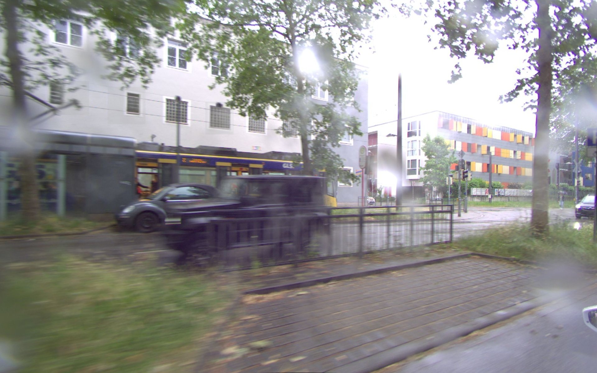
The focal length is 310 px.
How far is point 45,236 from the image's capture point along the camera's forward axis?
812cm

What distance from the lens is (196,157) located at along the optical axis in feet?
46.3

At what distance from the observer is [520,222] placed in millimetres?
7989

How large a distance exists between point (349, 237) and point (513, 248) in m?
3.73

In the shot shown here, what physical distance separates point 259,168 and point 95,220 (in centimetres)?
761

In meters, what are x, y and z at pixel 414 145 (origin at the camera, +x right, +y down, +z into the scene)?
(16.87, -6.22, 45.67)

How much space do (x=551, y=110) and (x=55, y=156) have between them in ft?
46.0

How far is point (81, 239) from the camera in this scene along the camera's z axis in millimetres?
8340

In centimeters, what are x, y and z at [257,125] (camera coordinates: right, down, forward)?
(-342, -482, 2437)

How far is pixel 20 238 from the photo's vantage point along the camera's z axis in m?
7.85

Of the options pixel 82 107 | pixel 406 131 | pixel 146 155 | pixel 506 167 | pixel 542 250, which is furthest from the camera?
pixel 506 167

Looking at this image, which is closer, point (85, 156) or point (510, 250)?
point (510, 250)

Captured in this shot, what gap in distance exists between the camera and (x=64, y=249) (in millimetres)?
8726

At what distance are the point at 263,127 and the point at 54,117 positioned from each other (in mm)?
13168

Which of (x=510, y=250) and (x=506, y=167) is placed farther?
(x=506, y=167)

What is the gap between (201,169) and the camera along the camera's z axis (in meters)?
14.3

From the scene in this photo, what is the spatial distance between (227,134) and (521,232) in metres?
19.6

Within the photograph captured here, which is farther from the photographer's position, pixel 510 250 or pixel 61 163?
pixel 61 163

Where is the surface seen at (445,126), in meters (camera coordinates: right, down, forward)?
(21.40, -8.80, 45.16)

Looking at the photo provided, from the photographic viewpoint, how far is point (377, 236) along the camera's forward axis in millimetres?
6070

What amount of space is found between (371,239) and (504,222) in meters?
4.15

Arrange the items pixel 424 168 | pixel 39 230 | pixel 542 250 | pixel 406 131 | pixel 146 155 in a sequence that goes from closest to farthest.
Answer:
pixel 542 250
pixel 39 230
pixel 146 155
pixel 424 168
pixel 406 131

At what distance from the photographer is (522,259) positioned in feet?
20.2
